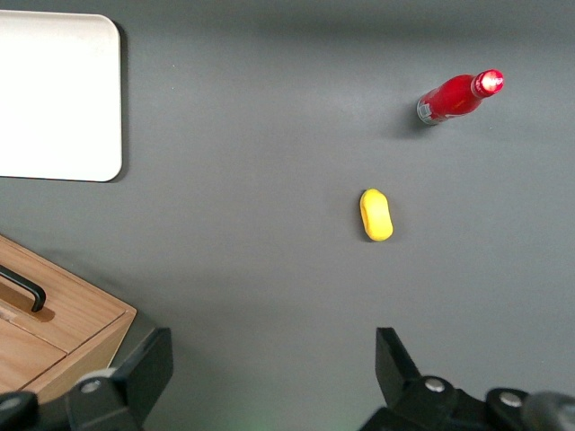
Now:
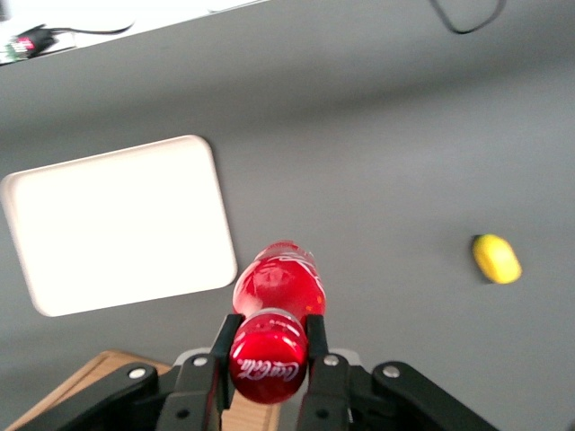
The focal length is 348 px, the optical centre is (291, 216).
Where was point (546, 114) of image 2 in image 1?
hidden
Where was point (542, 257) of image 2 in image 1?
[423, 227]
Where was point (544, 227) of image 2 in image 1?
[431, 198]
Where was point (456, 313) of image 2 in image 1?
[330, 264]
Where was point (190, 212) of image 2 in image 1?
[88, 96]
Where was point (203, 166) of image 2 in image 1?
[111, 52]
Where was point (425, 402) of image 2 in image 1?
on the gripper
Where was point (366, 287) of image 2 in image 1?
[247, 216]
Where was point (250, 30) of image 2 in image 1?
out of view
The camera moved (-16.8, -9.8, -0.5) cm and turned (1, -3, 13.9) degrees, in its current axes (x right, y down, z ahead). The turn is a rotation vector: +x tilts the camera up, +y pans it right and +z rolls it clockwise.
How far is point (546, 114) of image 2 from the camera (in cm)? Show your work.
In image 1: hidden, so can't triangulate
Estimated depth ≈ 54.4 cm
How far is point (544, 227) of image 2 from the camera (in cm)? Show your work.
In image 1: (431, 198)
Lens distortion: small
Without the rotation = (431, 198) rotated by (-1, 3, -13.9) degrees = (444, 168)
Disparity in x = 444 - 544 = -100 px
Pixels from centre = 444 - 291 = 153 px
Depth = (focal length × move right - pixels from centre × move ahead) / disparity = (348 × (-16.8) - 153 × (-0.5)) / (-100) = (-5846.4 - (-76.5)) / (-100) = -5769.9 / (-100) = 57.7 cm
